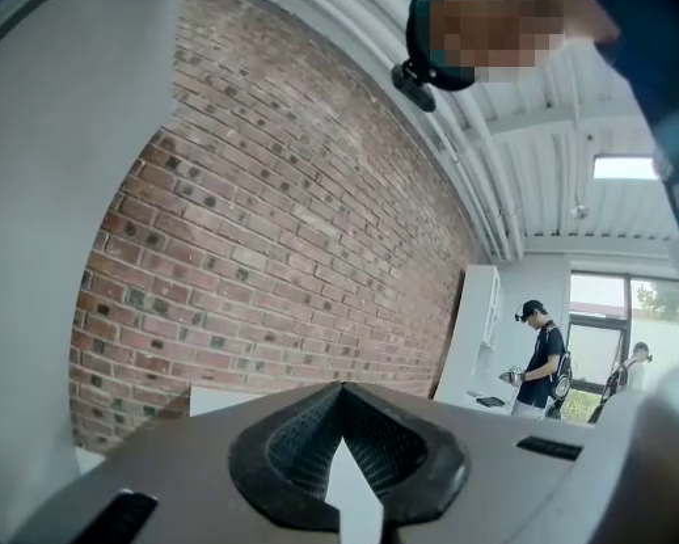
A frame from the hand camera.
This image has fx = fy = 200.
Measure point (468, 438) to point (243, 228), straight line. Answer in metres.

0.68 metres

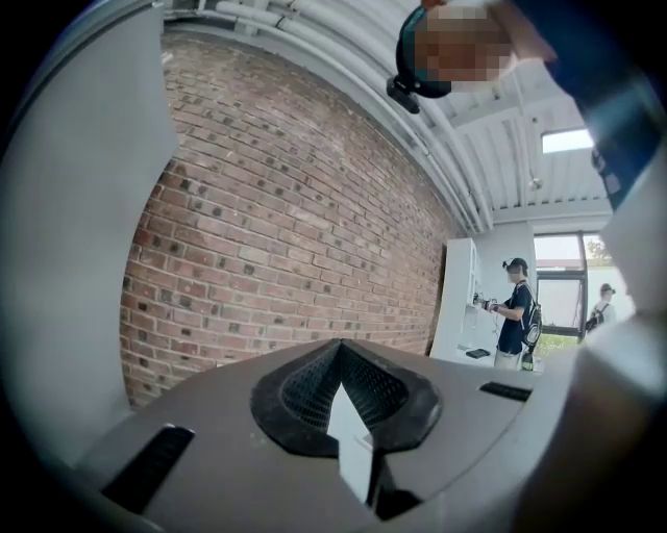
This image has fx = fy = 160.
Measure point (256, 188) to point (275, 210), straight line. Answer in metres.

0.12 metres

